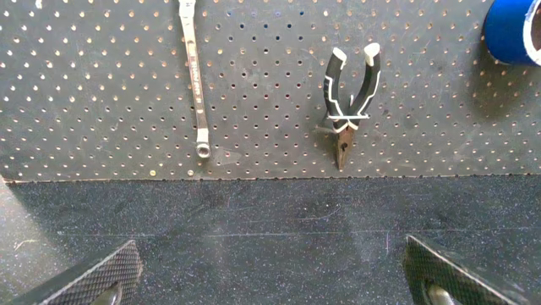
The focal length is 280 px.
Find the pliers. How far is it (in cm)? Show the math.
Pixel: (347, 111)
Edge pixels: (324, 98), (366, 108)
Size in the image = √((366 - 324)² + (108 - 98)²) = 43 px
Real size ≈ 4.9 cm
Depth = focal length × real size / size in the image = 280 × 4.9 / 43 = 31.9 cm
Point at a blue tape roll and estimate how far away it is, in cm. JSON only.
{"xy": [511, 43], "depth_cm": 28.0}
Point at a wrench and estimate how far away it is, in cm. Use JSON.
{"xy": [187, 15], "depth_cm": 27.2}
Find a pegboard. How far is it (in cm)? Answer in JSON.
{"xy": [98, 114], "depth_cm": 33.7}
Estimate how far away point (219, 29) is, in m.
0.295
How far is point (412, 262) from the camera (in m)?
0.085
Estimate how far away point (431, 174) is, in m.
0.386
